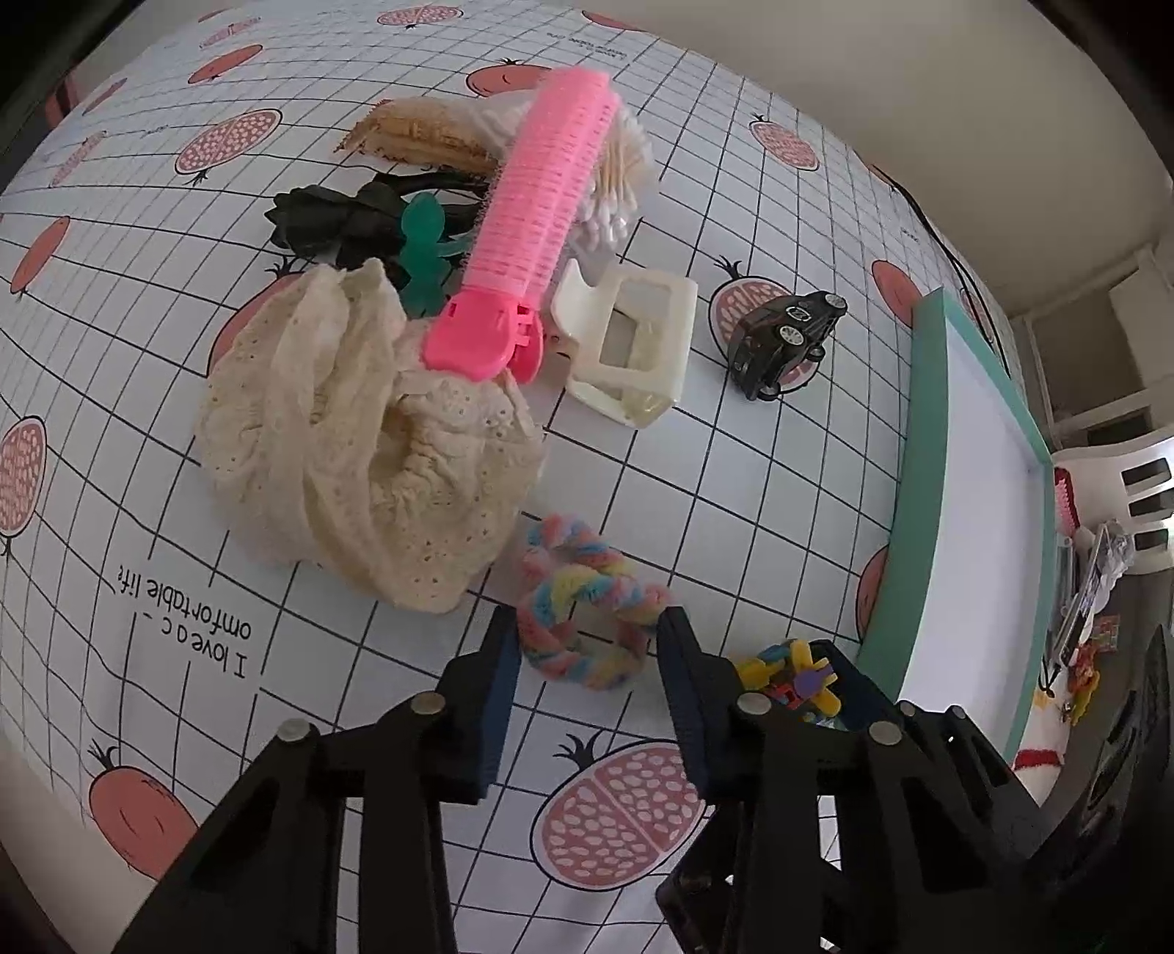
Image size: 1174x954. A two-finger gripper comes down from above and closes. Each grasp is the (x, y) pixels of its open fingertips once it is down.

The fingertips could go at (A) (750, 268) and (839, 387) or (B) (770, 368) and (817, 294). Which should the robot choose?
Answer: A

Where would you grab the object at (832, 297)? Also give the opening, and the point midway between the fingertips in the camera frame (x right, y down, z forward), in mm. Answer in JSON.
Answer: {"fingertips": [[729, 296], [809, 383]], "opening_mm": 52, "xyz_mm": [80, -72, 174]}

